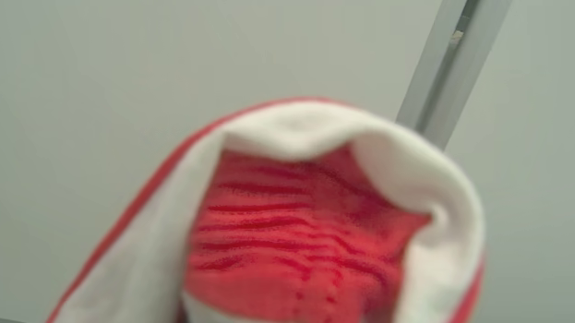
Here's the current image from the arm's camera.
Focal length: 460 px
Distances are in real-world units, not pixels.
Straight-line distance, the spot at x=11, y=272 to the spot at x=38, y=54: 33.6 centimeters.
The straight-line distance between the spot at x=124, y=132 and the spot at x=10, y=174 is 17.1 centimeters.
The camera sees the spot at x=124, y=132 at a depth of 59.6 centimeters.
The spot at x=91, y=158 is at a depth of 60.3 centimeters.
